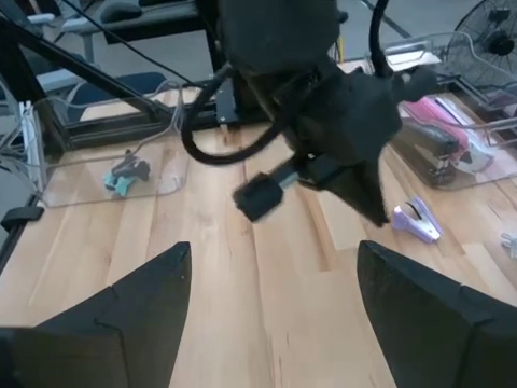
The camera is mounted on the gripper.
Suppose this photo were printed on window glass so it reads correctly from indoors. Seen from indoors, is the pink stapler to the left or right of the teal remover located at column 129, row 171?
Right.
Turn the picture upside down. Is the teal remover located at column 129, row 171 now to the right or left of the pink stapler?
Right.
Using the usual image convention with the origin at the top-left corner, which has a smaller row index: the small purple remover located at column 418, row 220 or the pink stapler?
The pink stapler.
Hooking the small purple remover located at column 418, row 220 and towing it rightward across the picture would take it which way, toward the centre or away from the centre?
Away from the centre.
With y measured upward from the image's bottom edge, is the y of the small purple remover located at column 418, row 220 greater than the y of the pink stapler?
No.
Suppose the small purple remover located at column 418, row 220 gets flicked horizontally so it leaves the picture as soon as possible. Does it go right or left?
Right.
